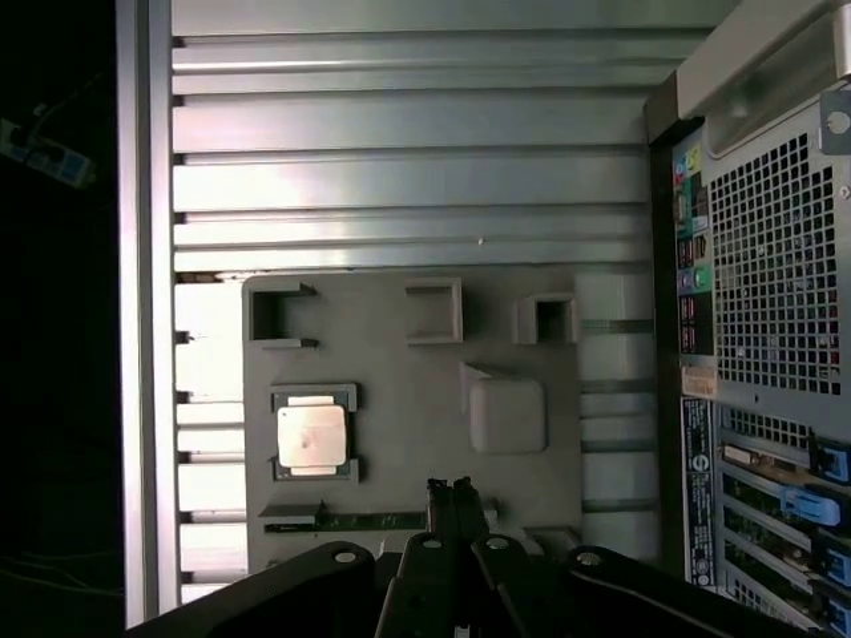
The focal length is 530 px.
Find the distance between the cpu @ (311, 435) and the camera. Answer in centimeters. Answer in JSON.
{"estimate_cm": 32.6}
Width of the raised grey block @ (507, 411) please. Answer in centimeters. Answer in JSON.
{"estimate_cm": 2.9}
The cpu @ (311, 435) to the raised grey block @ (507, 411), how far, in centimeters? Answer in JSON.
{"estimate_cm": 16.3}
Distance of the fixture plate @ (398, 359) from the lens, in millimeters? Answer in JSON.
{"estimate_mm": 341}
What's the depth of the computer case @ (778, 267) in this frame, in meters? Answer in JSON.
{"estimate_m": 0.240}
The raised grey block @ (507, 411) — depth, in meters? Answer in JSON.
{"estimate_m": 0.202}
